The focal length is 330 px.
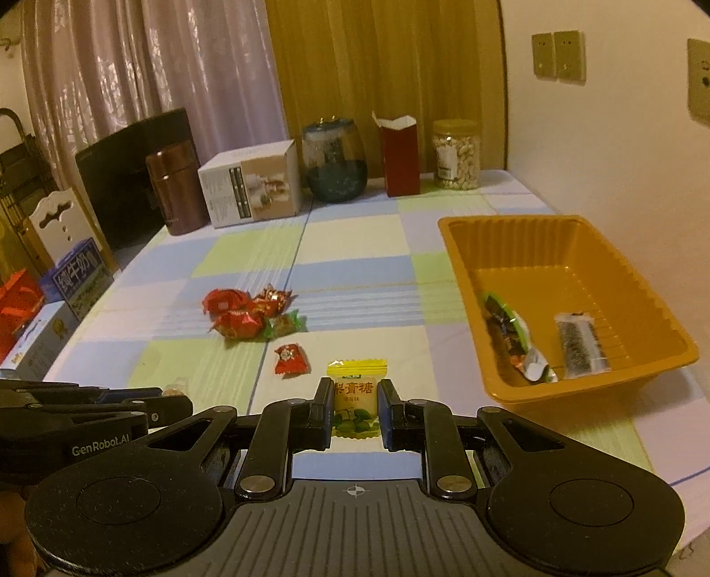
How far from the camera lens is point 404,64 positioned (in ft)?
2.005

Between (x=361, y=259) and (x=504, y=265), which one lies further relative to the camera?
(x=361, y=259)

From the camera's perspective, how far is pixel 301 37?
1.881 ft

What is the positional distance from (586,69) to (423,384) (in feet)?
1.665

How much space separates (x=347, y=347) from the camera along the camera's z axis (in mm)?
344

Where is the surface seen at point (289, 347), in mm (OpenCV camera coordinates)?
(-66, 59, 332)

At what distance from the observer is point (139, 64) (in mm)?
1148

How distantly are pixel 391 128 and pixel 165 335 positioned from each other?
515 millimetres

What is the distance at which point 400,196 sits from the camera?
657 millimetres

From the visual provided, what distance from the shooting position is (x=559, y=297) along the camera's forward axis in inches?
13.97

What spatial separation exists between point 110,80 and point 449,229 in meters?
1.926

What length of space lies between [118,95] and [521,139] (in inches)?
73.27

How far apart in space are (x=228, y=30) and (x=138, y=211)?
40.50 inches

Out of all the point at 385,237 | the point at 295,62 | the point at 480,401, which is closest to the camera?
the point at 480,401

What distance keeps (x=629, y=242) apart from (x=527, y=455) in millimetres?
444

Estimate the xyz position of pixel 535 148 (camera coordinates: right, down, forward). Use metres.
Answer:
(0.368, -0.291, 0.578)

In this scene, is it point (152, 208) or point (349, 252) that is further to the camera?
point (152, 208)

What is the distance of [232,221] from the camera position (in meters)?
0.655

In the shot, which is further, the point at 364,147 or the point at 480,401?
the point at 364,147

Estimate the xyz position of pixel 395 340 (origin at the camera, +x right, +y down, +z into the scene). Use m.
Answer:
(0.042, 0.054, 0.343)

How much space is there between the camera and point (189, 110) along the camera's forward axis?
139.6 cm

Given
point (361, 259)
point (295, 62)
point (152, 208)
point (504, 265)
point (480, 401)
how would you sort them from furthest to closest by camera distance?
1. point (152, 208)
2. point (295, 62)
3. point (361, 259)
4. point (504, 265)
5. point (480, 401)

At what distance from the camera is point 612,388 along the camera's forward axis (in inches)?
9.25
